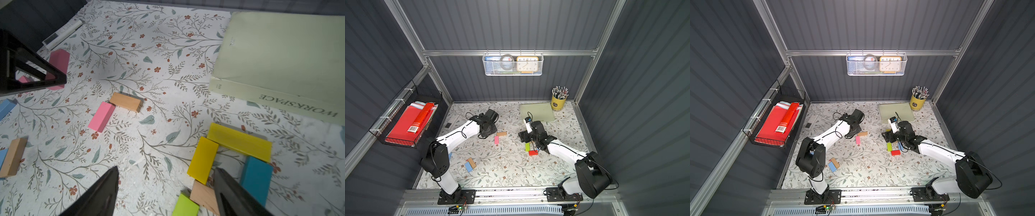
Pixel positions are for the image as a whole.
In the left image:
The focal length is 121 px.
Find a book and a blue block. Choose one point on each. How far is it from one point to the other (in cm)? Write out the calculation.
Book: pixel (280, 56), depth ≈ 20.6 cm
Blue block: pixel (256, 175), depth ≈ 16.9 cm
Gap across the image ≈ 18.4 cm
Depth gap = 20.6 - 16.9 = 3.7 cm
Straight-line distance = √(gap across the image² + depth gap²) = √(18.4² + 3.7²) = 18.8 cm
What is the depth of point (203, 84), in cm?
26.2
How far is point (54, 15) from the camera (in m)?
0.49
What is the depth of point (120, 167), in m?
0.22
